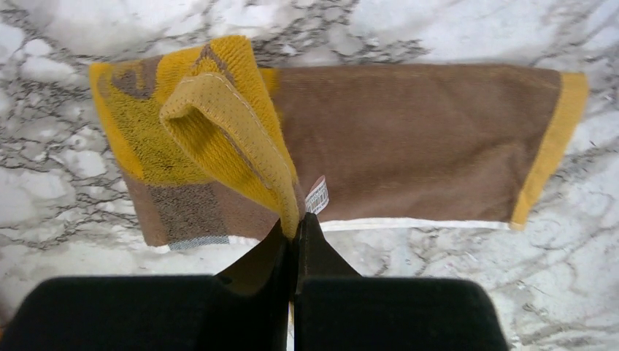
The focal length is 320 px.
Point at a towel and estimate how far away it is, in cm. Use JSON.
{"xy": [431, 140], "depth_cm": 22.5}
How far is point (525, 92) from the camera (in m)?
0.21
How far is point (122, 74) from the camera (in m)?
0.20
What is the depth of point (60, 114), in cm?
22.3
